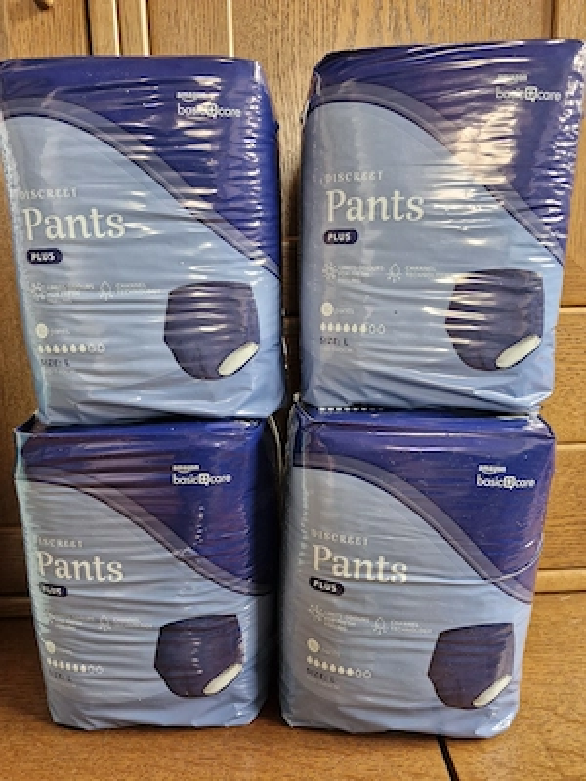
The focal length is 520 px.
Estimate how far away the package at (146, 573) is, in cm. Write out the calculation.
Opposite edges: (146, 423), (146, 725)
True span ~ 27.9 cm
Apparent span = 725 - 423 = 302 px
Distance = focal length * true span / apparent span = 520 * 27.9 / 302 = 48.0 cm
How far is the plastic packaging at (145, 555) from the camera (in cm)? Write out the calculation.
Opposite edges: (145, 423), (145, 725)
True span ~ 27.9 cm
Apparent span = 725 - 423 = 302 px
Distance = focal length * true span / apparent span = 520 * 27.9 / 302 = 48.0 cm
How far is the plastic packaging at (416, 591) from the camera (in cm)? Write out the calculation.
Opposite edges: (416, 412), (416, 733)
True span ~ 28.7 cm
Apparent span = 733 - 412 = 321 px
Distance = focal length * true span / apparent span = 520 * 28.7 / 321 = 46.5 cm
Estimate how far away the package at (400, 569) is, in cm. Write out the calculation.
Opposite edges: (417, 410), (417, 733)
True span ~ 28.8 cm
Apparent span = 733 - 410 = 323 px
Distance = focal length * true span / apparent span = 520 * 28.8 / 323 = 46.4 cm
